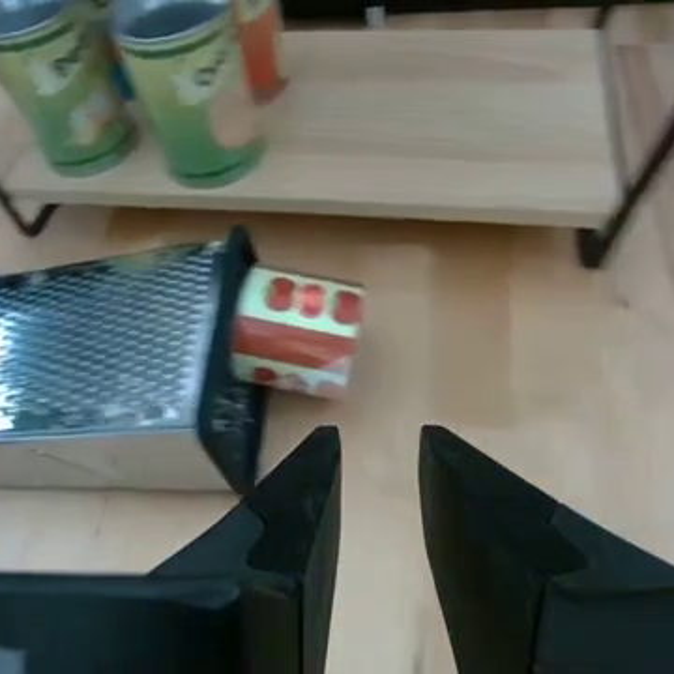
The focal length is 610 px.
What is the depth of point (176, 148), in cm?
36.6
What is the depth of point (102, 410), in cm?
26.8
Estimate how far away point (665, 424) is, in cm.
30.7
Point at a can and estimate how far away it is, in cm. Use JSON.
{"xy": [29, 34], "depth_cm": 33.2}
